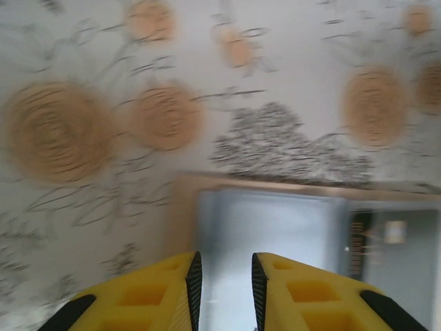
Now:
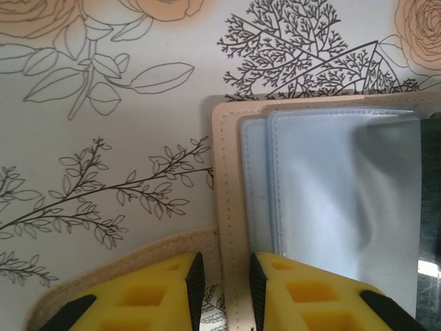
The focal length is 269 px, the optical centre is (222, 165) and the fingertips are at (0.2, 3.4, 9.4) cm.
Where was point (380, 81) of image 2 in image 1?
[335, 162]
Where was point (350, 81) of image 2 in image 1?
[313, 167]
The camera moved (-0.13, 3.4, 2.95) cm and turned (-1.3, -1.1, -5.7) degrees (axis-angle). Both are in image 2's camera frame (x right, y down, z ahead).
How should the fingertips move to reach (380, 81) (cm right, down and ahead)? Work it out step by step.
Same point in image 1: (335, 162)
Lens distortion: small
Without the rotation = (335, 162) rotated by (1.3, 1.1, 5.7) degrees = (341, 167)
Parallax in y = 167 - 81 = 86 px
Pixels from centre = 167 - 165 = 2 px
Depth = (focal length * move down - pixels from centre * move ahead) / parallax = (269 * 3.4 - 2 * 2.95) / 86 = (914.6 - 5.9) / 86 = 908.7 / 86 = 10.6 cm
Right of the camera = (x - centre x) * depth / focal length = (380 - 222) * 10.6 / 269 = 6.2 cm
Down from the camera = (y - centre y) * depth / focal length = (81 - 165) * 10.6 / 269 = -3.3 cm
From the fingertips = (right, down, depth) - fingertips = (6.2, -3.3, 10.6) - (0.2, 3.4, 9.4) = (6.0, -6.7, 1.2) cm
Between the fingers? no
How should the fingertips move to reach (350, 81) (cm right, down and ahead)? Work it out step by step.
Same point in image 1: (313, 167)
Lens distortion: small
Without the rotation = (313, 167) rotated by (1.3, 1.1, 5.7) degrees = (318, 170)
Parallax in y = 170 - 81 = 89 px
Pixels from centre = 170 - 165 = 5 px
Depth = (focal length * move down - pixels from centre * move ahead) / parallax = (269 * 3.4 - 5 * 2.95) / 89 = (914.6 - 14.75) / 89 = 899.85 / 89 = 10.1 cm
Right of the camera = (x - centre x) * depth / focal length = (350 - 222) * 10.1 / 269 = 4.8 cm
Down from the camera = (y - centre y) * depth / focal length = (81 - 165) * 10.1 / 269 = -3.2 cm
From the fingertips = (right, down, depth) - fingertips = (4.8, -3.2, 10.1) - (0.2, 3.4, 9.4) = (4.6, -6.6, 0.7) cm
Between the fingers? no
